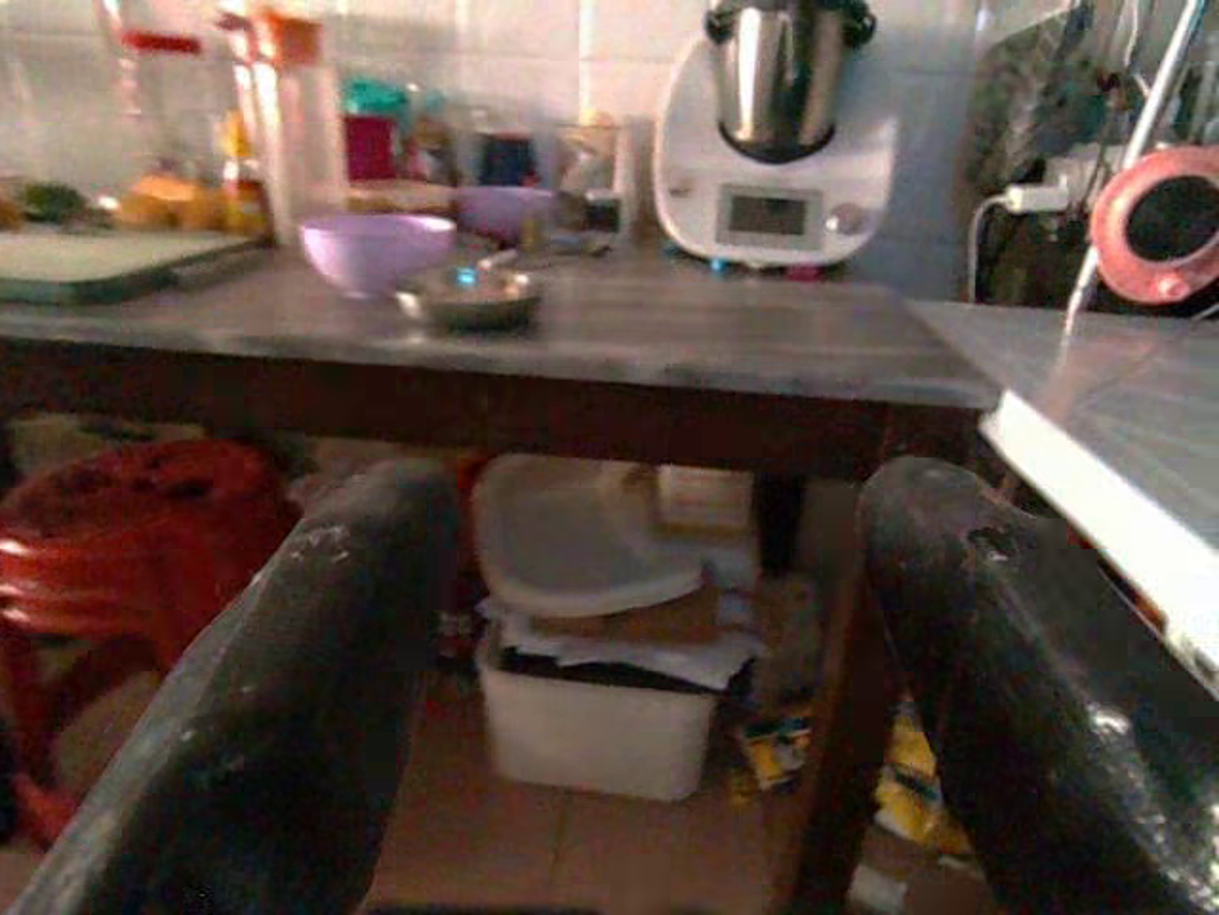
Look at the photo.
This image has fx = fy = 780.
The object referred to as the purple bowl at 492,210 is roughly 4.6 inches long.
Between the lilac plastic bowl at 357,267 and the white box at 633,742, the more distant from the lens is the white box.
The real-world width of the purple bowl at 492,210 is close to 2.7 inches.
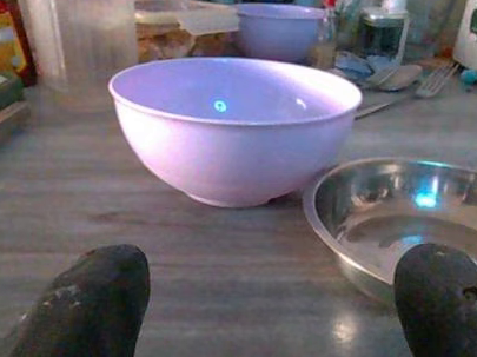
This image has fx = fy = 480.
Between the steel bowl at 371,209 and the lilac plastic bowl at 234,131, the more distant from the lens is the steel bowl.
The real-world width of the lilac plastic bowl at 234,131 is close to 4.6 inches.
